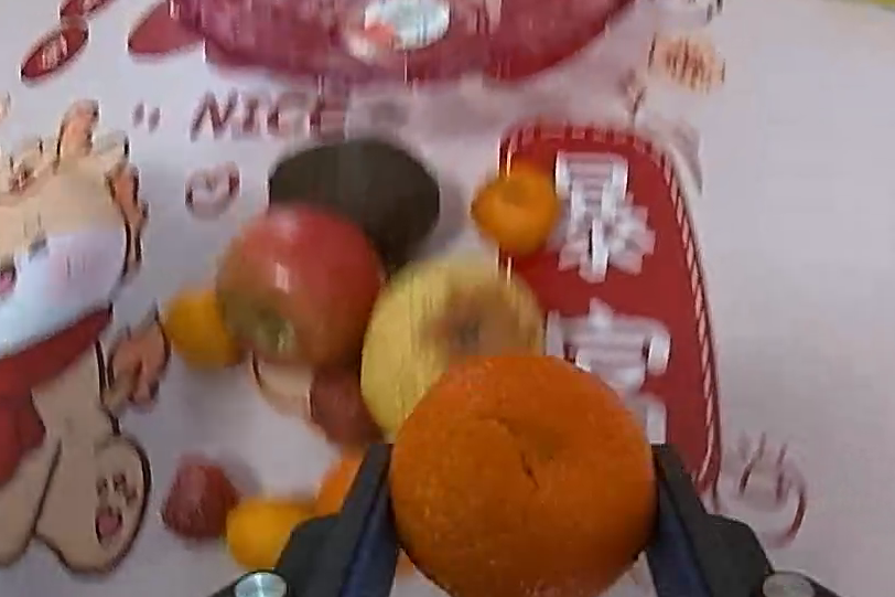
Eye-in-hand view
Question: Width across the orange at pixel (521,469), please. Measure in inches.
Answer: The orange at pixel (521,469): about 1.6 in.

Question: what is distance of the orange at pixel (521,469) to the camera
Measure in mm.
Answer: 93 mm.

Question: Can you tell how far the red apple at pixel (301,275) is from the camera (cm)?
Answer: It's roughly 22.7 cm from the lens.

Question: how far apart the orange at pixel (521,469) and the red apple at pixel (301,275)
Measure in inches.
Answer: roughly 6.2 in

